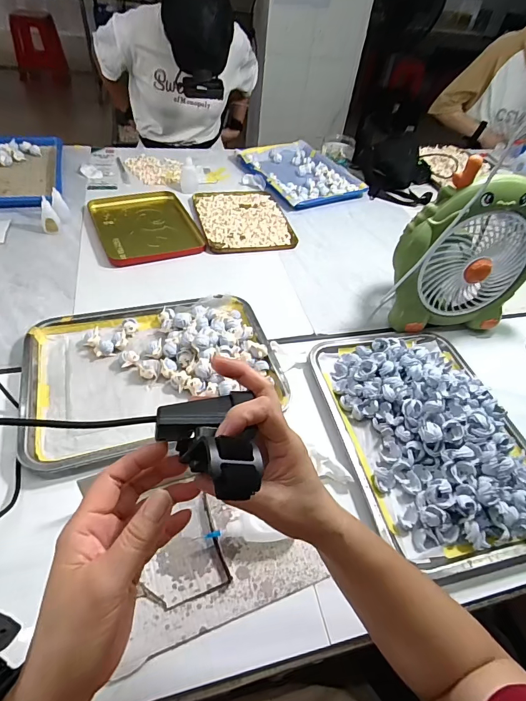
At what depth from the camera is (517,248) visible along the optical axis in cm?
60.5

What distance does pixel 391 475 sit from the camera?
471 mm

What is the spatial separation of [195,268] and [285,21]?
6.131 feet

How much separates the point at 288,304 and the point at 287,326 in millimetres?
58

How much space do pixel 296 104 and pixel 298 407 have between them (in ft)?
6.739

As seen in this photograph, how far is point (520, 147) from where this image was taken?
1.184m

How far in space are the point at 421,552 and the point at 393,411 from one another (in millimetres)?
177

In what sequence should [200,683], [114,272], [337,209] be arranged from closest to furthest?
1. [200,683]
2. [114,272]
3. [337,209]

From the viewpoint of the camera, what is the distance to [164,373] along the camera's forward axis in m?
0.555

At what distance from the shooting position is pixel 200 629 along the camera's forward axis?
36.7 cm

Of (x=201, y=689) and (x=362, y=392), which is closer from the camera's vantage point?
(x=201, y=689)

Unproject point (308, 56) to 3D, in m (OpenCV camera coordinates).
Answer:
(0.235, -1.505, 1.969)

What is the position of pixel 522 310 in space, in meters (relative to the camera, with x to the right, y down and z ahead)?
(0.477, -0.074, 0.706)

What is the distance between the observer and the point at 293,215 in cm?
91.5

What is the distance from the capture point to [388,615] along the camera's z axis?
0.302 metres

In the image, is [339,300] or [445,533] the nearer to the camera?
[445,533]

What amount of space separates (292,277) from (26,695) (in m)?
0.676

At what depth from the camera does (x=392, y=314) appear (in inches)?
26.33

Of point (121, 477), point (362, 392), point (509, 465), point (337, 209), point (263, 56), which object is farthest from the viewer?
point (263, 56)

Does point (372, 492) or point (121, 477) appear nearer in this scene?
point (121, 477)

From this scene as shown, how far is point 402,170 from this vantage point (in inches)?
41.30

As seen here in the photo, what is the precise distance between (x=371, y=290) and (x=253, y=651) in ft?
1.962

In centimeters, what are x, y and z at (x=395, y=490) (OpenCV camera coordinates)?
(16.4, 17.3, 47.6)
